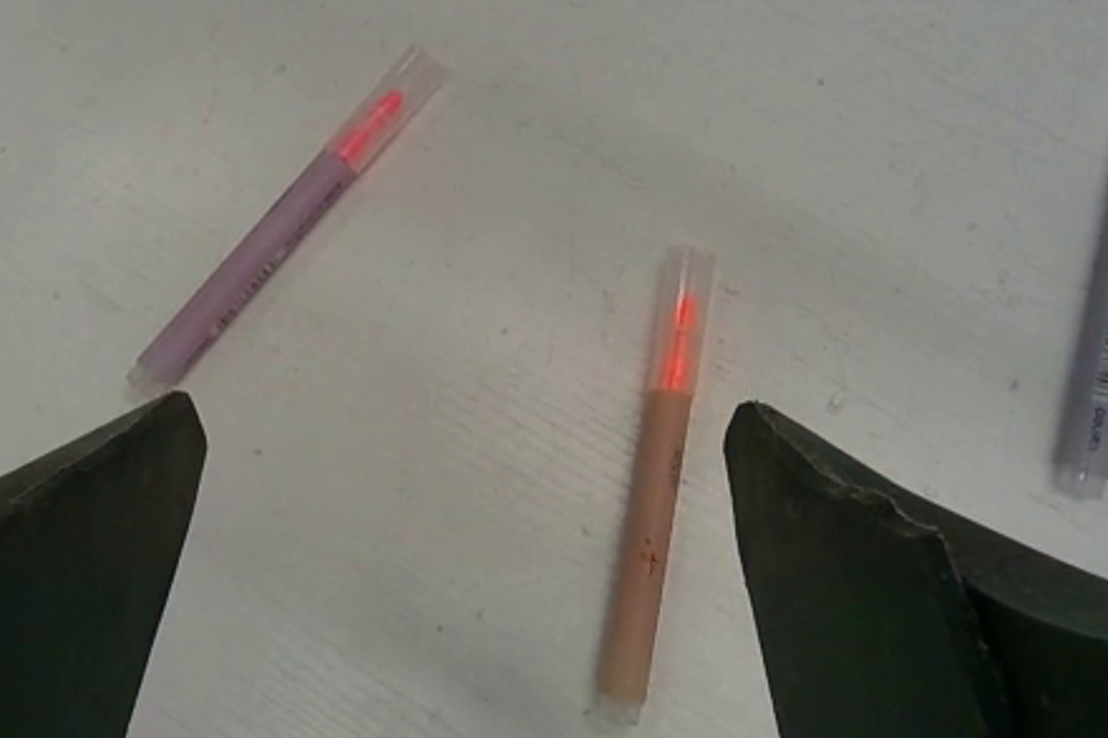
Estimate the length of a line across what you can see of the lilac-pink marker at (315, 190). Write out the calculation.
Actual size ~ 12.0 cm
Edge pixels: (141, 388), (432, 58)
Apparent size = sqrt((432 - 141)**2 + (388 - 58)**2) = 440 px
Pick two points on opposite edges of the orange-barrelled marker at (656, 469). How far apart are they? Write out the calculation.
Actual size ~ 12.1 cm
Edge pixels: (617, 719), (692, 249)
Apparent size = sqrt((692 - 617)**2 + (719 - 249)**2) = 476 px
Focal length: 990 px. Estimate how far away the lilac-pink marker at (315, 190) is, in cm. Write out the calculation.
Distance = focal length * actual size / apparent size = 990 * 12.0 / 440 = 27.0 cm
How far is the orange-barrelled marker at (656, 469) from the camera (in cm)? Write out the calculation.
Distance = focal length * actual size / apparent size = 990 * 12.1 / 476 = 25.2 cm
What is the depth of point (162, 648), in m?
0.246
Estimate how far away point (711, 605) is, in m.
0.245
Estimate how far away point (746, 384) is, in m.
0.259
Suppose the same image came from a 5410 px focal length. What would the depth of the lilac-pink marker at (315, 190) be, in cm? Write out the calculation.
Distance = focal length * actual size / apparent size = 5410 * 12.0 / 440 = 147.5 cm
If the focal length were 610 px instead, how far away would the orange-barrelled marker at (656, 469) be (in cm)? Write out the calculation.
Distance = focal length * actual size / apparent size = 610 * 12.1 / 476 = 15.5 cm
